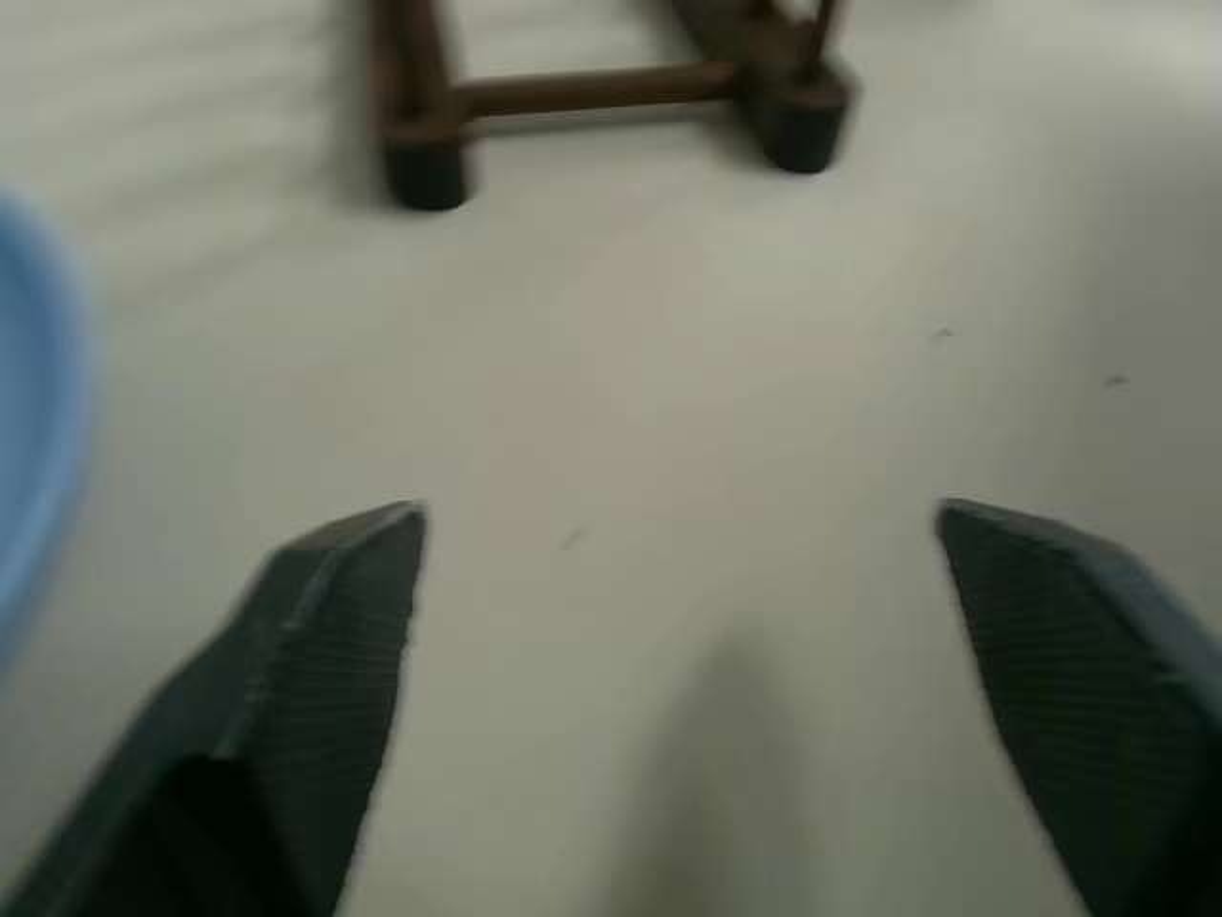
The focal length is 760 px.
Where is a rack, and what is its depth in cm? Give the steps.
Position in the image: (611, 98)
Endpoints: (373, 106), (850, 106)
Size in the image = 850 - 373 = 477 px
Physical size: about 12.7 cm
Depth = focal length * physical size / size in the image = 760 * 12.7 / 477 = 20.2 cm
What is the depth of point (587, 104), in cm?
21.3
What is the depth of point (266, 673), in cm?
6.1
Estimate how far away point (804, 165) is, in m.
0.21
